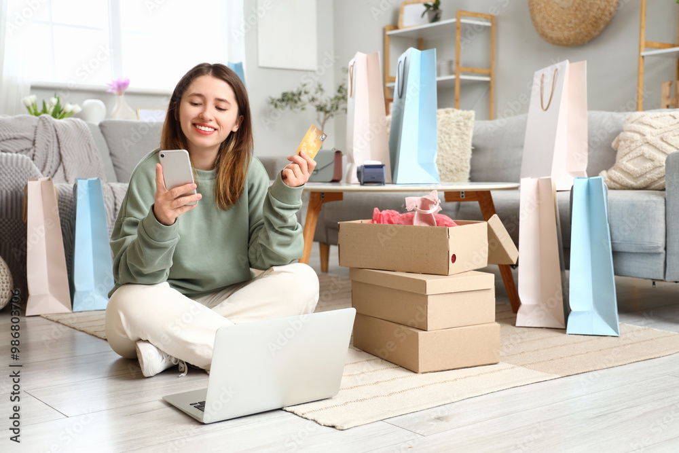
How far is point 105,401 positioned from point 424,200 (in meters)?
0.84

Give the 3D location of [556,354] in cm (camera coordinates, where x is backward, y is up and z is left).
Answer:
(-159, -31, -53)

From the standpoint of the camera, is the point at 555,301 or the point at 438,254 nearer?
the point at 438,254

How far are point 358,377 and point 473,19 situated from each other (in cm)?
361

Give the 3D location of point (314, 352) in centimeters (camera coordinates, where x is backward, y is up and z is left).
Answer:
(-118, -23, 5)

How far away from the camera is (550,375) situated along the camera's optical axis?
55.5 inches

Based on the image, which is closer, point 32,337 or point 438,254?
point 438,254

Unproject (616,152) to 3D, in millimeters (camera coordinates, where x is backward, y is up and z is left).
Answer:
(-2518, 284, -1062)

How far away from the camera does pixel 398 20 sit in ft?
15.8

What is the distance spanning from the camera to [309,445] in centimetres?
104

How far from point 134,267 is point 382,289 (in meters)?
0.57

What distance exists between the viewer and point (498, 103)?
452 cm

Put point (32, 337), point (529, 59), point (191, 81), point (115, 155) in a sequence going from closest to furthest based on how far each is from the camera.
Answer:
point (191, 81) < point (32, 337) < point (115, 155) < point (529, 59)

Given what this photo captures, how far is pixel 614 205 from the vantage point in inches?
78.7

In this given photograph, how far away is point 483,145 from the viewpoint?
2.99 meters

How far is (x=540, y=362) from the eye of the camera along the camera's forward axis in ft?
5.00

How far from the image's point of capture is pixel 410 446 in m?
1.02

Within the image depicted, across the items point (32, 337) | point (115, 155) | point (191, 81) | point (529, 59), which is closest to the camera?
point (191, 81)

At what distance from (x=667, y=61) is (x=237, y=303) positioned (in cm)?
313

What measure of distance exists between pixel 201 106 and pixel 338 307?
38.6 inches

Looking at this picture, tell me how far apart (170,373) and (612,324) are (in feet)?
3.86

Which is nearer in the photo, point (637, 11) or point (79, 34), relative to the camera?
point (637, 11)

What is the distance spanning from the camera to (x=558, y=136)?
6.95 ft
